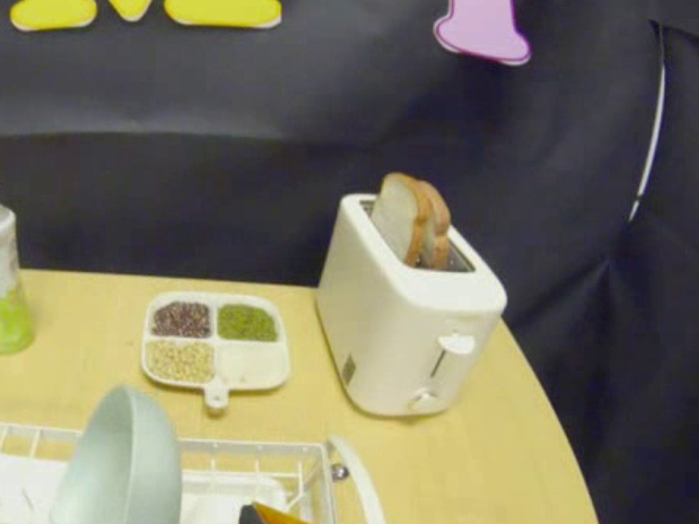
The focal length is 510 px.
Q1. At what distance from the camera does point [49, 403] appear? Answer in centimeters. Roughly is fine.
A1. Around 40 cm.

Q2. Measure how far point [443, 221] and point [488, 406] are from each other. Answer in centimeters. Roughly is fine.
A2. Around 25 cm, point to point.

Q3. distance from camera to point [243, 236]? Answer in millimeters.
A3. Roughly 742 mm from the viewpoint.

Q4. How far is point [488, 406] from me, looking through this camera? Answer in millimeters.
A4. Around 570 mm.

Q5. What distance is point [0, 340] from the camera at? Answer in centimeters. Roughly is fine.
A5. Roughly 43 cm from the viewpoint.

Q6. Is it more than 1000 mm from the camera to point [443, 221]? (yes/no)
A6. no

